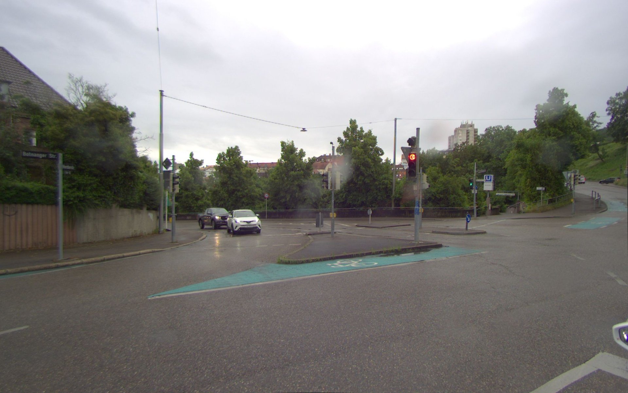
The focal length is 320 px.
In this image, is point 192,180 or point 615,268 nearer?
point 615,268

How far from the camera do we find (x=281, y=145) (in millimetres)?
41097

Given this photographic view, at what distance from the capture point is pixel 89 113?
12.8 m

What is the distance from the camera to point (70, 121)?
12166 millimetres

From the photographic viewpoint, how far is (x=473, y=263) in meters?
7.61

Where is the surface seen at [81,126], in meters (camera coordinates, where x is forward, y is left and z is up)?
(14.44, 10.52, 3.13)

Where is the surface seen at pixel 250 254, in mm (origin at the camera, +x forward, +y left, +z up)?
(10037, 2051, -1660)

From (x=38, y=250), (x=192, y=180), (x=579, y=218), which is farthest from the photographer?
(x=192, y=180)

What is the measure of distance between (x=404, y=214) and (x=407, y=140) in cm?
1996

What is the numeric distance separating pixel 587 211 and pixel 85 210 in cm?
3321

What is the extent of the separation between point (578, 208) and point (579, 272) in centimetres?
2628

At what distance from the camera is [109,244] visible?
12.7 meters

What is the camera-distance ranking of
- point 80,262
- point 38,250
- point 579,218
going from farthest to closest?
point 579,218 > point 38,250 > point 80,262

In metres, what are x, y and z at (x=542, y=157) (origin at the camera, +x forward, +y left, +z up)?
(31.63, -22.18, 3.90)

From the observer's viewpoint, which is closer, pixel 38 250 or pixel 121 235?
pixel 38 250

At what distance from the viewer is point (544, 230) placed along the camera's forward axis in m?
14.8

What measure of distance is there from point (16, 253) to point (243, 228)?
36.0ft

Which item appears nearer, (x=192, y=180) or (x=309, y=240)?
(x=309, y=240)

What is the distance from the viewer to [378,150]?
34.6 meters

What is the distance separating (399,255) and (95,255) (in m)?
8.96

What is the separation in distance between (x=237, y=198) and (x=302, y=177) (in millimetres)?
11349

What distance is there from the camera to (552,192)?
32.7 metres

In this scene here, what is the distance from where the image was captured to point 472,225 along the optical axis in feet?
55.7
